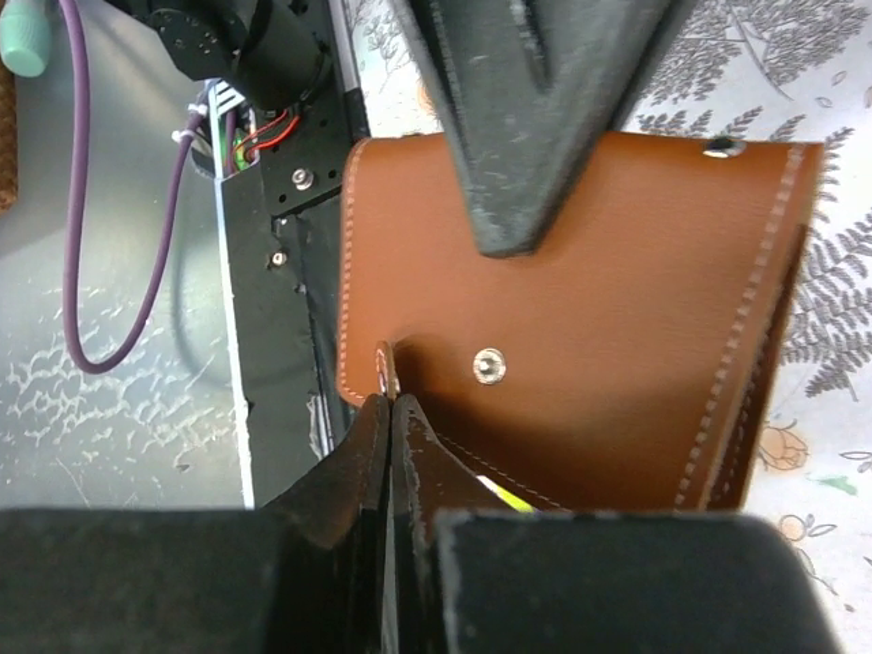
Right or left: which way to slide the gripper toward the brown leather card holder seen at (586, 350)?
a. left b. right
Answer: b
